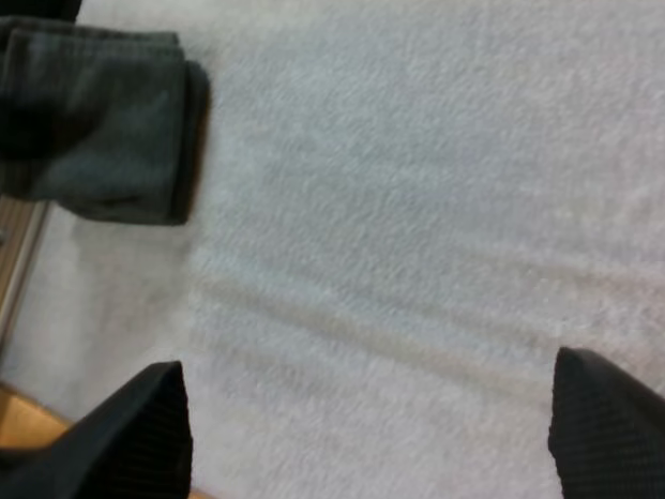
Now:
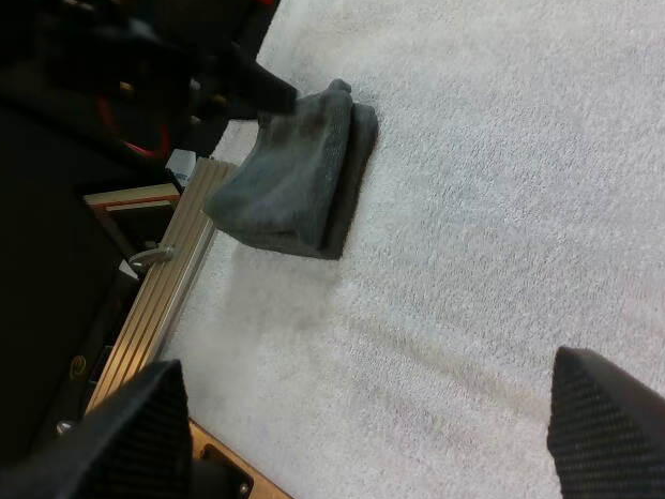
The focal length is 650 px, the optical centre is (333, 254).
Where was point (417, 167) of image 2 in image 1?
[255, 123]
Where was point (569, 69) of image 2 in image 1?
[390, 14]
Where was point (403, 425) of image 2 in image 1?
[263, 382]
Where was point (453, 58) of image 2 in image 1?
[280, 8]
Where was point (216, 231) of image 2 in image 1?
[51, 210]
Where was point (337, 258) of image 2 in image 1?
[183, 224]
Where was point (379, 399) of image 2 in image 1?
[239, 361]
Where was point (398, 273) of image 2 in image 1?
[247, 232]
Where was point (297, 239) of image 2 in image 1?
[138, 206]
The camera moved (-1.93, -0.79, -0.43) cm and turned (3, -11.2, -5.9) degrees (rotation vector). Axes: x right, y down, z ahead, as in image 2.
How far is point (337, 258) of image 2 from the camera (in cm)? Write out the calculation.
In image 1: (183, 224)
Lens distortion: small
Corrected for the turn = (183, 224) rotated by (-3, 11.2, 5.9) degrees = (315, 250)
Parallax in x = 315 - 337 = -22 px
Pixels from centre = 315 - 333 = -18 px
Depth = (focal length × move right - pixels from centre × move ahead) / parallax = (650 × (-1.93) - (-18) × (-0.43)) / (-22) = (-1254.5 - 7.74) / (-22) = -1262.24 / (-22) = 57.4 cm
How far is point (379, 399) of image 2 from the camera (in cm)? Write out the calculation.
In image 1: (239, 361)
Lens distortion: small
Corrected for the turn = (239, 361) rotated by (-3, 11.2, 5.9) degrees = (354, 391)
Parallax in x = 354 - 379 = -25 px
Pixels from centre = 354 - 333 = 21 px
Depth = (focal length × move right - pixels from centre × move ahead) / parallax = (650 × (-1.93) - 21 × (-0.43)) / (-25) = (-1254.5 - (-9.03)) / (-25) = -1245.47 / (-25) = 49.8 cm
